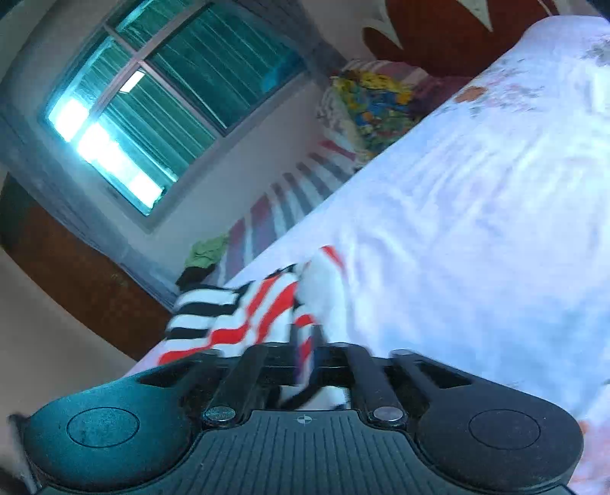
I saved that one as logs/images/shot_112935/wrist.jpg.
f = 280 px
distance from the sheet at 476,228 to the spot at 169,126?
1.86 m or so.

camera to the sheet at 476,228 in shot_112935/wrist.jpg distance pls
I'd estimate 0.20 m.

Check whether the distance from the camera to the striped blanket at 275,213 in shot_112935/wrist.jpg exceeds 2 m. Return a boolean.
False

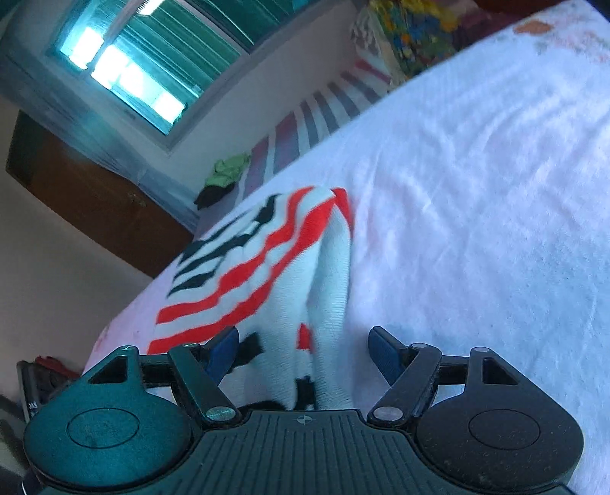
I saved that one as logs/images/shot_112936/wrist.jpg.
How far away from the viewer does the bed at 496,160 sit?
I'd say 0.15 m.

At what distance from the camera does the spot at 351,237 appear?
0.21 m, roughly.

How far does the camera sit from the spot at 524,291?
Estimated at 0.11 m.

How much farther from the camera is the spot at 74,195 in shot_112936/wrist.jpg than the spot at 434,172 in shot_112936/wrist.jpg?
I'd say 1.38 m.

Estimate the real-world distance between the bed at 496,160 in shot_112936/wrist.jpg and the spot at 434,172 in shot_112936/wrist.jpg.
I get 0.05 m.

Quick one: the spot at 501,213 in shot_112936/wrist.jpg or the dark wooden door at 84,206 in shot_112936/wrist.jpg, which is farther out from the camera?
The dark wooden door at 84,206 in shot_112936/wrist.jpg sits farther back.

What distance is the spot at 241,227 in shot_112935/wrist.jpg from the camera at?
Roughly 1.59 m from the viewpoint.

